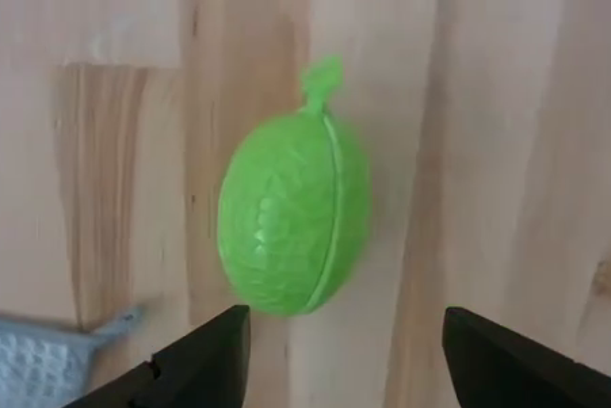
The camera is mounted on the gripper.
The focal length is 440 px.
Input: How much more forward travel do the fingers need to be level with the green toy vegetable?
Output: Roughly 5.6 centimetres.
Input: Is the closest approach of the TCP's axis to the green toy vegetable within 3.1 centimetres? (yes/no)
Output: Yes.
